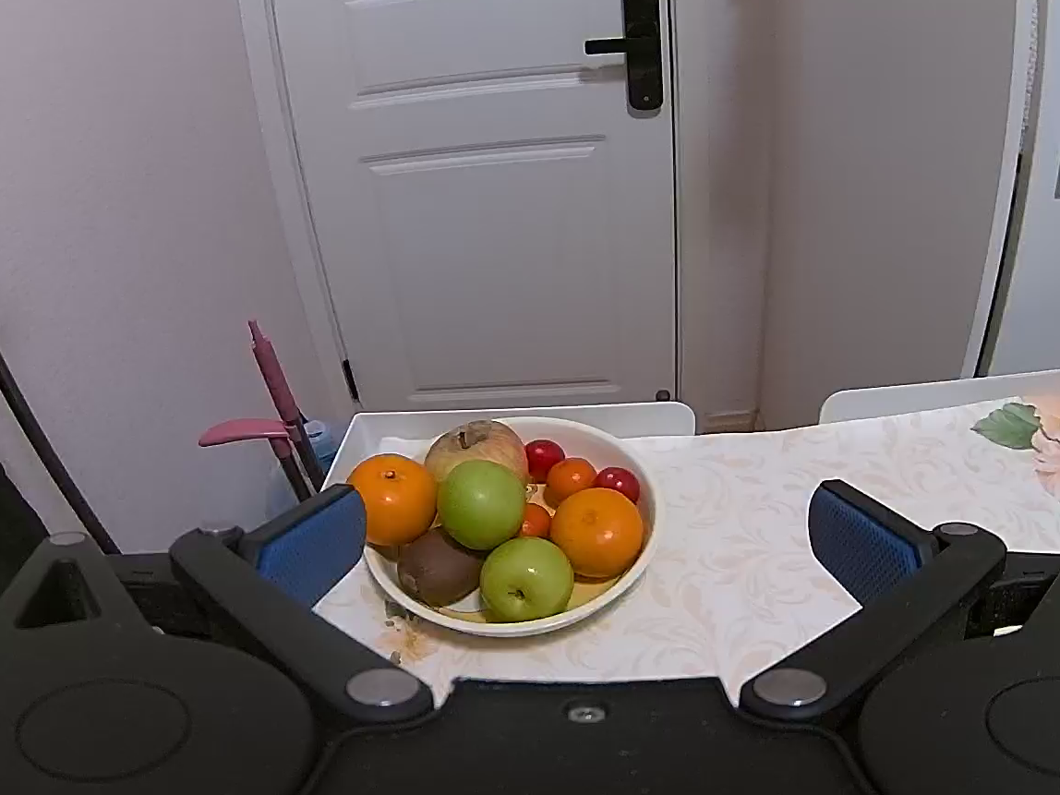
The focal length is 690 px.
**How wide is the kiwi where the fingers would close on it? [inches]**
2.0

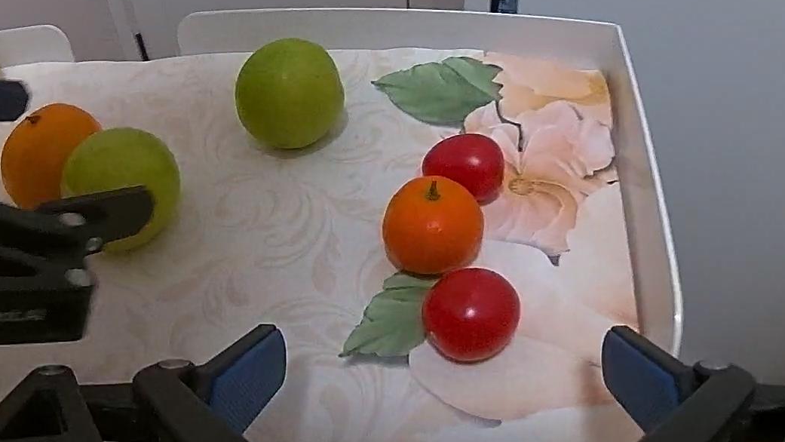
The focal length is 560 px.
**How wide is the glossy red fruit at pixel (471, 309) where the fingers would close on it? [inches]**
1.3

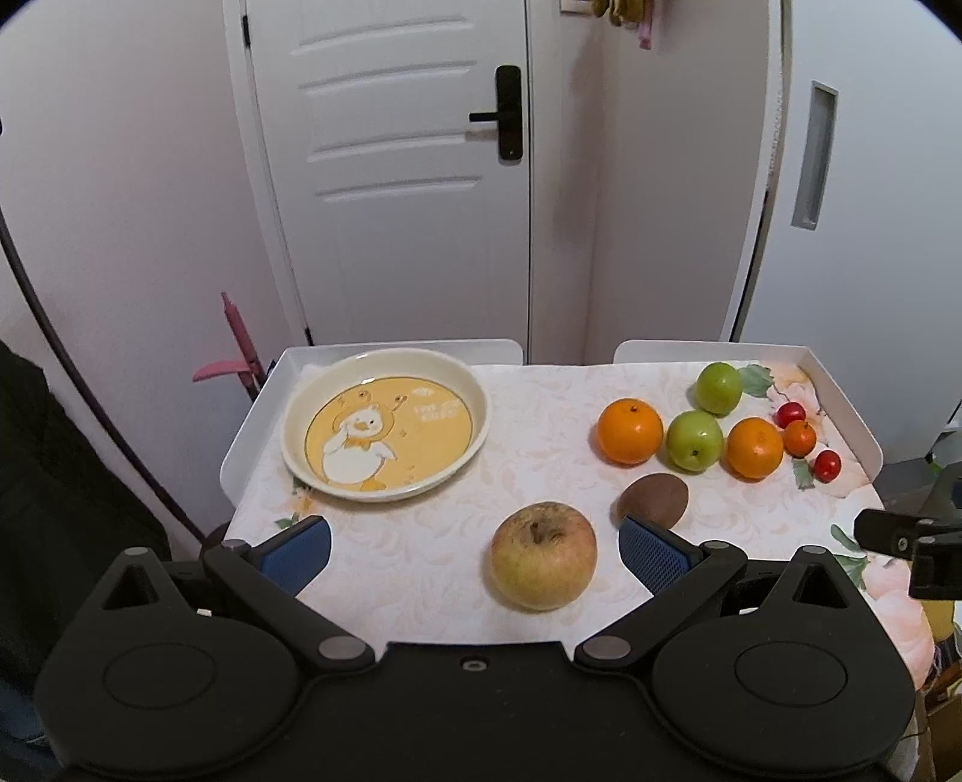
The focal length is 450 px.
**How wide is the yellowish apple where the fingers would close on it? [inches]**
2.7

